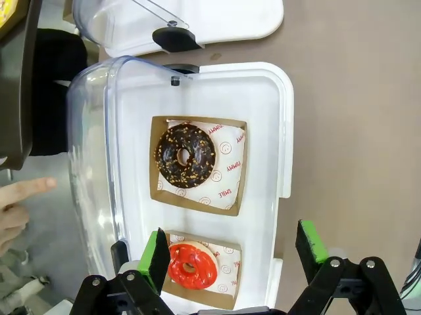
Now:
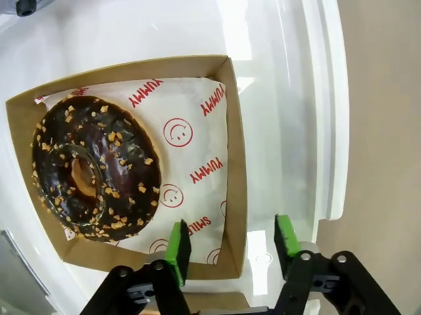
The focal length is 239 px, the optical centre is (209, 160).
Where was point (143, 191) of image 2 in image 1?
[207, 164]
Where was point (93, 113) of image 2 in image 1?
[195, 132]
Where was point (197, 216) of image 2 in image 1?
[226, 188]
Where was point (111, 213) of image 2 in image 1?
[192, 171]
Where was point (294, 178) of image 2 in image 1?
[271, 176]
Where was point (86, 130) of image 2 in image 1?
[191, 137]
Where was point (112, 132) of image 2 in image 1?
[201, 140]
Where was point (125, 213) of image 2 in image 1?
[197, 172]
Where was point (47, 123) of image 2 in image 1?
[173, 131]
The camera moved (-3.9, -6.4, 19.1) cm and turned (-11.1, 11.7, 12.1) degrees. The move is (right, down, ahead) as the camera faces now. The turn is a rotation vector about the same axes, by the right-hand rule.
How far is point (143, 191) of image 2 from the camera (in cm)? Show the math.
Match in image 1: (207, 164)
Lens distortion: small
With the camera's turn undone = (207, 164) rotated by (11.1, -11.7, -12.1) degrees = (153, 123)
Parallax in y = 123 − 191 = -68 px
Pixels from centre = 123 − 160 = -37 px
Depth = (focal length × move down − pixels from centre × move ahead) ÷ parallax = (239 × (-6.4) − (-37) × 19.1) ÷ (-68) = (-1529.6 − (-706.7)) ÷ (-68) = -822.9 ÷ (-68) = 12.1 cm
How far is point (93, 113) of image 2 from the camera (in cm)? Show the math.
Match in image 1: (195, 132)
Lens distortion: too large to triangulate
Depth ≈ 11.2 cm
